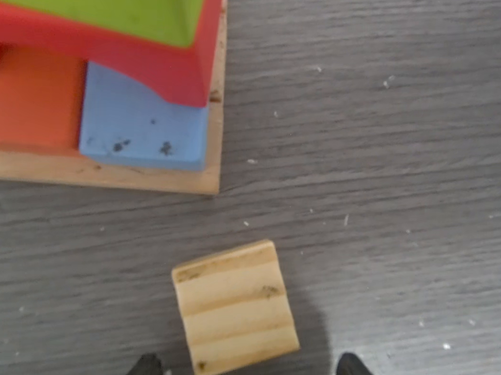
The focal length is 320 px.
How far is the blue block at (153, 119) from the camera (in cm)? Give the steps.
Physical span ≈ 3.0 cm
Edges: (82, 111), (206, 125)
Apparent span = √((206 − 82)² + (125 − 111)²) = 125 px
Distance = focal length × physical span ÷ apparent span = 320 × 3.0 ÷ 125 = 7.7 cm
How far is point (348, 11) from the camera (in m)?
0.11
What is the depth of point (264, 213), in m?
0.11
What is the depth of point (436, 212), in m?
0.11
